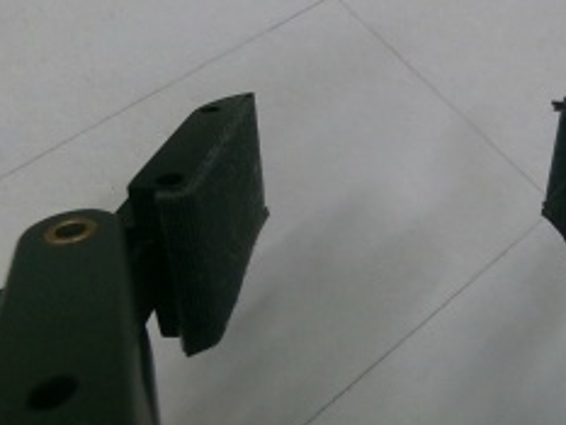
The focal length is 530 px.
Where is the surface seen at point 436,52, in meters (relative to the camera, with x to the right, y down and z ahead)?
(0.045, -0.047, 0.149)

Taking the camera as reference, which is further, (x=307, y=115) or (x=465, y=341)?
(x=307, y=115)

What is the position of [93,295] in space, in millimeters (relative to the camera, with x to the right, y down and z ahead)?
(-22, 10, 68)

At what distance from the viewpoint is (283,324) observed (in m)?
0.12

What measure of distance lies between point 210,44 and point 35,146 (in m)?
0.05

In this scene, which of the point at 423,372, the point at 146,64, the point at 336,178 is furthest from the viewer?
the point at 146,64

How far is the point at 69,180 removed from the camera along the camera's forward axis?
0.14m

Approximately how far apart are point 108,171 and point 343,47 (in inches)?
2.88

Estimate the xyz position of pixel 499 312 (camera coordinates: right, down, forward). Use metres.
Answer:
(0.050, 0.023, 0.116)

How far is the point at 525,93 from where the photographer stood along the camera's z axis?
0.14 m

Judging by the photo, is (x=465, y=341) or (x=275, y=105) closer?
(x=465, y=341)

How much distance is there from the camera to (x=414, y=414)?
11.0 centimetres

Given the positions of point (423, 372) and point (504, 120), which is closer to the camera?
point (423, 372)

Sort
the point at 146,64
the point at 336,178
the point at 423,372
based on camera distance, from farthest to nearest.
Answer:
1. the point at 146,64
2. the point at 336,178
3. the point at 423,372

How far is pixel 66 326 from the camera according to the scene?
64mm

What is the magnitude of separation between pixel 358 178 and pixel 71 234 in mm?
74

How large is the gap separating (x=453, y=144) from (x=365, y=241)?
0.120ft

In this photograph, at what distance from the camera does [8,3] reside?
0.17m

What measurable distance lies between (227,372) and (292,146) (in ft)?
0.19

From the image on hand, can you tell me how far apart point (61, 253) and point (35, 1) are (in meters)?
0.13

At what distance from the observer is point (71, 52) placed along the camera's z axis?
0.531 ft

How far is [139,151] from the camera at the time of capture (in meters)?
0.14

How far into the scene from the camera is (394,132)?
0.457 ft
